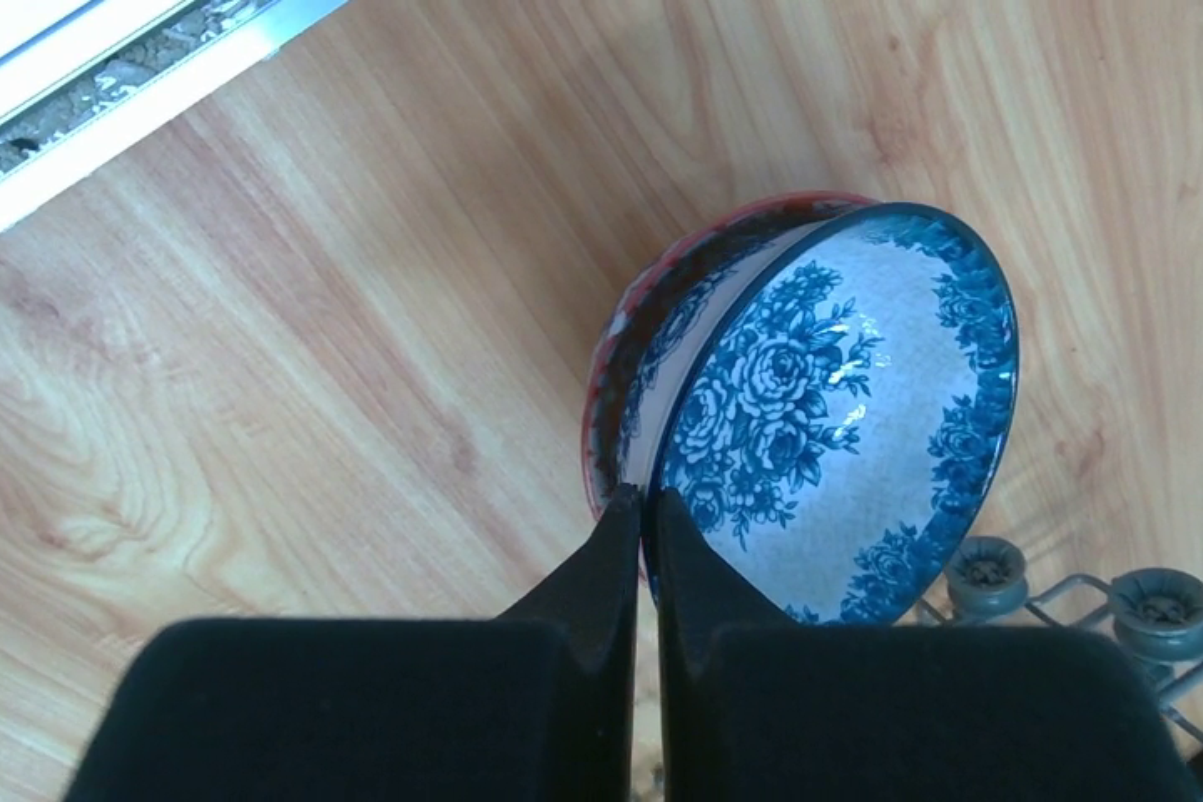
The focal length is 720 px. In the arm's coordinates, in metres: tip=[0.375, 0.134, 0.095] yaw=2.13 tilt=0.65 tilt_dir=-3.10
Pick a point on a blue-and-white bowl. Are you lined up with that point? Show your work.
Blue-and-white bowl: at (837, 425)
Going straight down, the gripper lands at: (556, 387)
Error right in the picture ≈ 0.068 m
Error up in the picture ≈ -0.001 m
Picture right, in the arm's axes = (cos(yaw), sin(yaw)) = (cos(2.13), sin(2.13)) = (-0.531, 0.848)
Picture up, in the arm's axes = (-sin(yaw), cos(yaw)) = (-0.848, -0.531)
Move = error right * picture right + error up * picture up = 0.068 * (-0.531, 0.848) + (-0.001) * (-0.848, -0.531) = (-0.035, 0.058) m
Target = tip + move = (0.375, 0.134) + (-0.035, 0.058) = (0.340, 0.192) m
Length of the move = sqrt((-0.035)^2 + 0.058^2) = 0.068 m
Lined up (within 0.02 m)? 0.068 >= 0.02, so no
